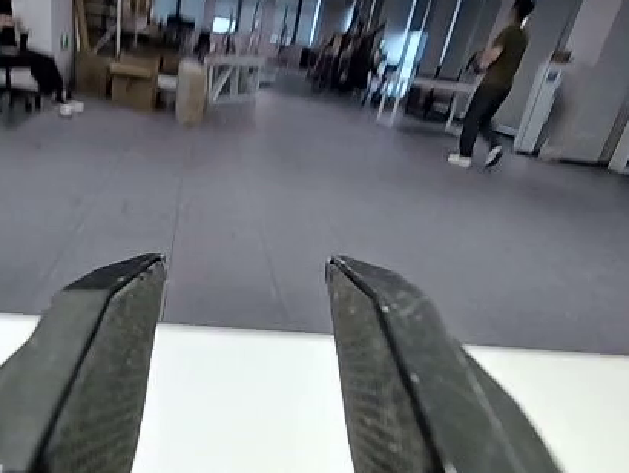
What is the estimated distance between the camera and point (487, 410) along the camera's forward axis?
61 millimetres

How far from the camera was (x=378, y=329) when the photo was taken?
70 mm

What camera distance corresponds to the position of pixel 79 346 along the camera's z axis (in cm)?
6.0

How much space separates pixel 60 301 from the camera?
0.221 feet

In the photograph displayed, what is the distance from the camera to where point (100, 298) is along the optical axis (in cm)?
6.9

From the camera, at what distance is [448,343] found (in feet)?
0.224

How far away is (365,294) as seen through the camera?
0.077 metres

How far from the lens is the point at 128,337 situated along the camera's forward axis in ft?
0.240

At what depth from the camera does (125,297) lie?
73 millimetres
